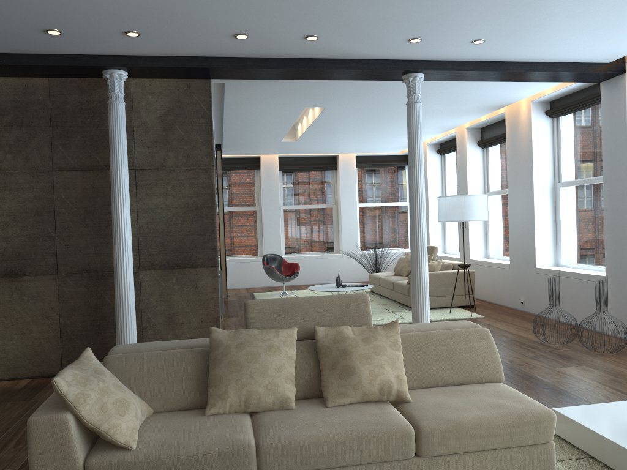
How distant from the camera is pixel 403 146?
38.2ft

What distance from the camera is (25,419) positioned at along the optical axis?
13.5 ft

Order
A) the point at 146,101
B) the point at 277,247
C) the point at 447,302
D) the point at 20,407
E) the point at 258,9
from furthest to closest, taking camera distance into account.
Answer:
the point at 277,247, the point at 447,302, the point at 146,101, the point at 20,407, the point at 258,9

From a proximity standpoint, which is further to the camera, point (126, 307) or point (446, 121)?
point (446, 121)

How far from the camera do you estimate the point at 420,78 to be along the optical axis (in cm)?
556

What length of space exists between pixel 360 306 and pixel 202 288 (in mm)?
2563

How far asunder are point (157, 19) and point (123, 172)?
61.1 inches

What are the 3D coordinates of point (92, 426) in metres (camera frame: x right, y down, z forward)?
(-1.00, 0.87, 2.47)

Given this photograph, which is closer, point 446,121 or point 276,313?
point 276,313

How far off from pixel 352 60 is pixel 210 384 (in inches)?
140

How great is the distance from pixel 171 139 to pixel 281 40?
155cm

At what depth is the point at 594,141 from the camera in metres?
6.88

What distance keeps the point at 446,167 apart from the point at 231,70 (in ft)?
23.4

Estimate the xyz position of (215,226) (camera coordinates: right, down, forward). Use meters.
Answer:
(-0.99, -0.09, 5.52)

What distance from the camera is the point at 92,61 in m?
4.90

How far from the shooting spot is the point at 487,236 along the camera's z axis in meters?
9.67

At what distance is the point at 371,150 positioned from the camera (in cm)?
1207

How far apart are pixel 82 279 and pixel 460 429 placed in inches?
157

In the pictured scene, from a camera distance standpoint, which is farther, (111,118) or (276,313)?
(111,118)

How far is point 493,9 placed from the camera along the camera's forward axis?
13.7ft

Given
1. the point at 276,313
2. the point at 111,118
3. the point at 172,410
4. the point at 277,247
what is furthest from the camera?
the point at 277,247

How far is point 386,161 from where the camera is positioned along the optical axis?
13100 millimetres

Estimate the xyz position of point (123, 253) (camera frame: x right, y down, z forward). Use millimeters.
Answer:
(-1774, 169, 5084)
